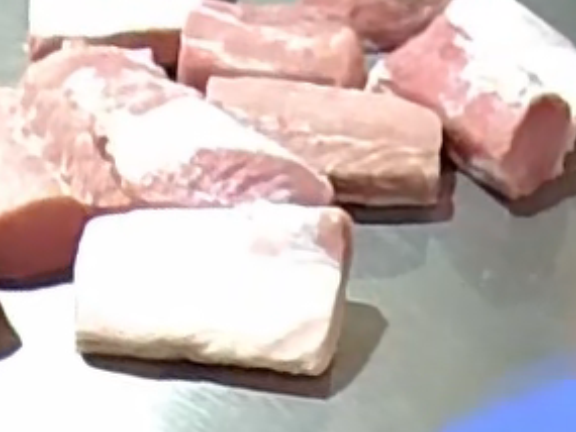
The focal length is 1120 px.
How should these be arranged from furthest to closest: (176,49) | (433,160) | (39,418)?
(176,49), (433,160), (39,418)

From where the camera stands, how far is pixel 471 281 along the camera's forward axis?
0.844 m

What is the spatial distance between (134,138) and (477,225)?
279 mm

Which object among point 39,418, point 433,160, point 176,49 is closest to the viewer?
point 39,418

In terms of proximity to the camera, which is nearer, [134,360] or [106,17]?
[134,360]

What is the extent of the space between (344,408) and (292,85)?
1.034 feet

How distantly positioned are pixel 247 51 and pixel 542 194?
28.2 cm

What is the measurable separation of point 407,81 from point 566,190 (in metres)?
0.161

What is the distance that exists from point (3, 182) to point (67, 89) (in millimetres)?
146

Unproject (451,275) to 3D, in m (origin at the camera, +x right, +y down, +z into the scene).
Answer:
(0.121, 0.045, 0.844)

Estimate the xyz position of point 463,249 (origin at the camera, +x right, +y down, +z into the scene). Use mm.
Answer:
(134, 26, 873)

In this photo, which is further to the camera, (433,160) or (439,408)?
(433,160)

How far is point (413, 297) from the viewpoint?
0.823m

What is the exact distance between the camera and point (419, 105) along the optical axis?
94.8 cm

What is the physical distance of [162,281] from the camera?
759mm

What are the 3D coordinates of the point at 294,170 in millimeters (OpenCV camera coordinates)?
(4, -34, 848)

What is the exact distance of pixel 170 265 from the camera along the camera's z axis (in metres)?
0.765

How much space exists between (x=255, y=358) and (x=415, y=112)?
29.4cm

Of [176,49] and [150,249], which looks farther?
[176,49]

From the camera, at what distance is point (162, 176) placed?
83.3 centimetres

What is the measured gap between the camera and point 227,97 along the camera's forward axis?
0.927 meters

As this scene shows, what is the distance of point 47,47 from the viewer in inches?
39.95

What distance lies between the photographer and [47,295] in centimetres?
80.8
